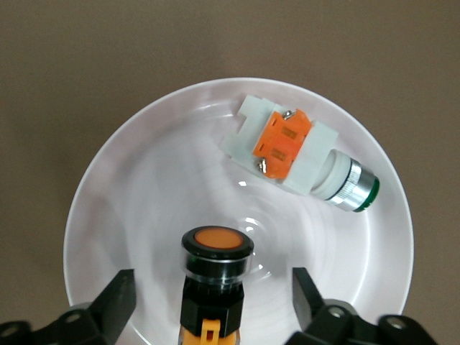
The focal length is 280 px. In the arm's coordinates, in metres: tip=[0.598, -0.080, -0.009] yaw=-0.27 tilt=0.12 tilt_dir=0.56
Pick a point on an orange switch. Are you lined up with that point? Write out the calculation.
Orange switch: at (214, 277)
Where the gripper would land: (213, 274)
Error right in the picture ≈ 0.000 m
Error up in the picture ≈ 0.016 m
Picture right, in the arm's axes = (cos(yaw), sin(yaw)) = (cos(-0.27), sin(-0.27)) = (0.964, -0.267)
Picture up, in the arm's axes = (-sin(yaw), cos(yaw)) = (0.267, 0.964)
Move = error right × picture right + error up × picture up = 0.000 × (0.964, -0.267) + 0.016 × (0.267, 0.964) = (0.004, 0.015) m
Target = tip + move = (0.598, -0.080) + (0.004, 0.015) = (0.602, -0.065) m
Length of the move = √(0.004² + 0.015²) = 0.016 m
Lined up (within 0.02 m)? 0.016 < 0.02, so yes
